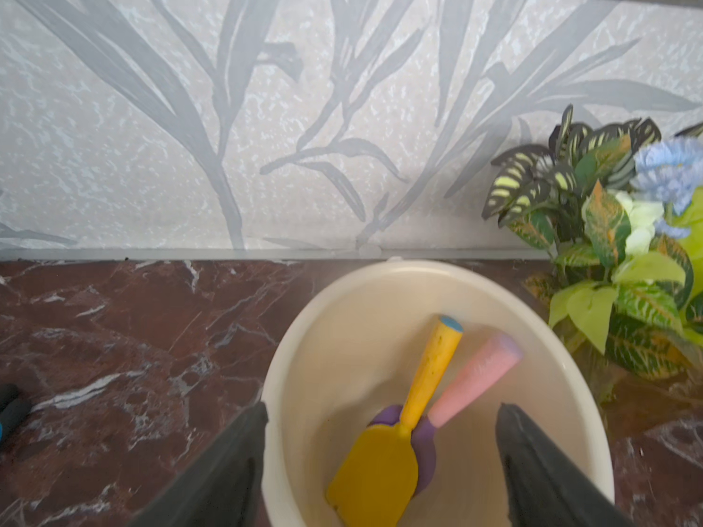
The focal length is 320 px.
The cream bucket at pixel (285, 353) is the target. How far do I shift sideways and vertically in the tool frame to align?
Left 6.3 cm / down 7.3 cm
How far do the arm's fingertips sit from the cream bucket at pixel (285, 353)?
13.8 cm
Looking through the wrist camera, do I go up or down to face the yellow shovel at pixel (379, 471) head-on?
Down
